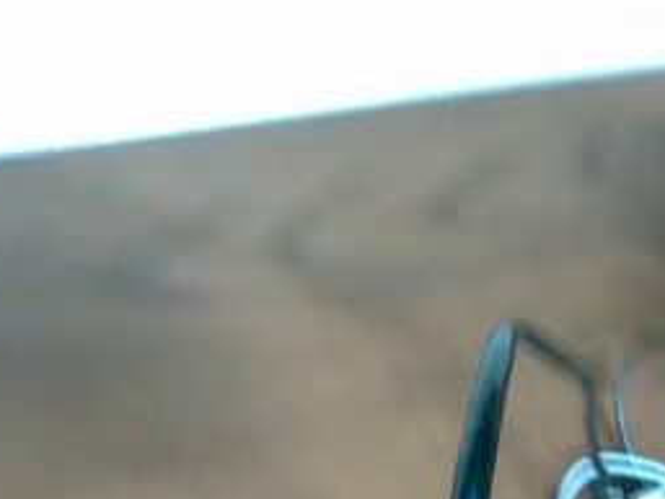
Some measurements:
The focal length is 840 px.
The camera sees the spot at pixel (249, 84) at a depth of 551 millimeters.
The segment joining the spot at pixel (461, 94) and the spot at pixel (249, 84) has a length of 151 millimeters.
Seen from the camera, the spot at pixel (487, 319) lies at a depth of 493 millimeters.
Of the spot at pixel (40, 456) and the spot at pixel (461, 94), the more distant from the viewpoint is the spot at pixel (461, 94).
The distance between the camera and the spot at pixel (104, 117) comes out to 523 millimeters.
